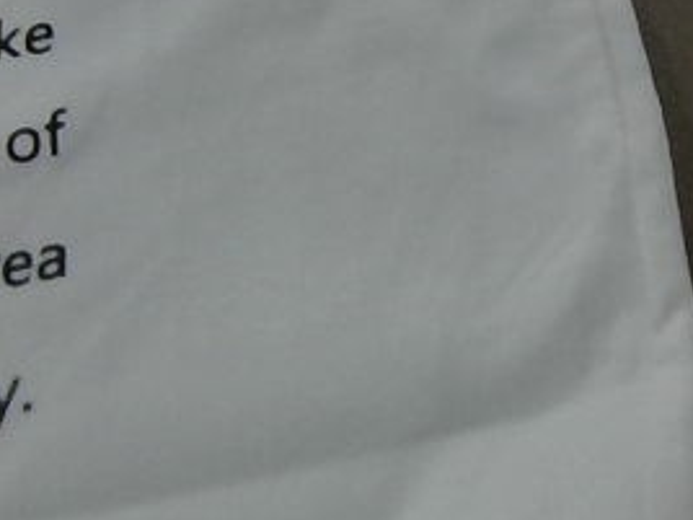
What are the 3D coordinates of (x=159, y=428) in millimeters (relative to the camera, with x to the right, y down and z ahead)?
(-30, 27, 208)

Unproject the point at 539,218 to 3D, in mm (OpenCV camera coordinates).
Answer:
(32, -7, 199)

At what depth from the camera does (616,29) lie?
0.204 meters

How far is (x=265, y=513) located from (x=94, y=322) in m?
0.045

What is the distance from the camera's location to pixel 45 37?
9.26 inches

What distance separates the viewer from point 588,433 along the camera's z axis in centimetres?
18.6

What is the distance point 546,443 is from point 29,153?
0.108m

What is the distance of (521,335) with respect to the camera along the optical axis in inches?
7.65

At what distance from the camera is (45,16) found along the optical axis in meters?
0.236

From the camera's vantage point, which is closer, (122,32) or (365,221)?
(365,221)

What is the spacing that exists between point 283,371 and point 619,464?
0.189 feet

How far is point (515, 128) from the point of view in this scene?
0.672 feet

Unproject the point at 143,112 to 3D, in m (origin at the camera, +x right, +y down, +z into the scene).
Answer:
(-0.037, -0.027, 0.225)

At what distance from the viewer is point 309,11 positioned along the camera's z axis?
22.2 cm

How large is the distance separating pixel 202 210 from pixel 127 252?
0.048 feet

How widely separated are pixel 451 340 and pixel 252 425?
3.5 centimetres

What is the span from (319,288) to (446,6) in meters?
0.056

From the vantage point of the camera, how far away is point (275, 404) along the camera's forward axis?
0.203 metres

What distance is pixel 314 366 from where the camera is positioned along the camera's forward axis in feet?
0.667
